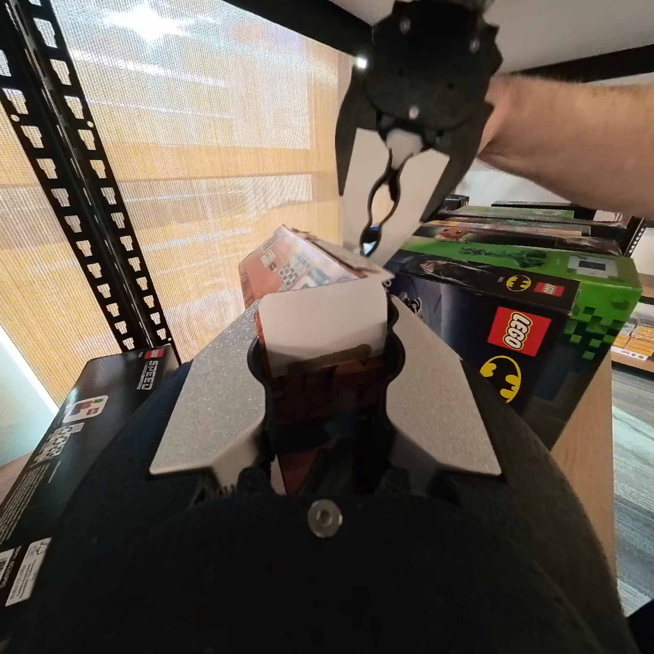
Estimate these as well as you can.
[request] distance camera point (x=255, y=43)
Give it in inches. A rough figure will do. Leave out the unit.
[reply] 17
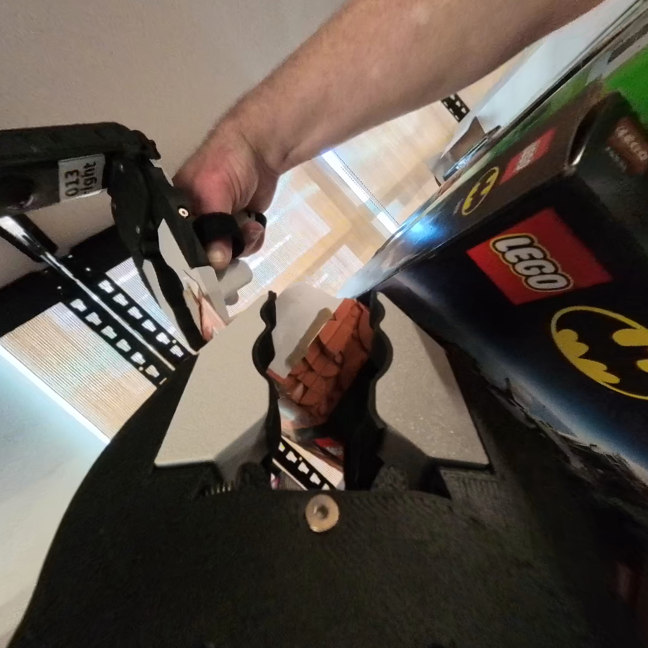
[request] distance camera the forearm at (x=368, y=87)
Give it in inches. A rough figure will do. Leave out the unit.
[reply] 8
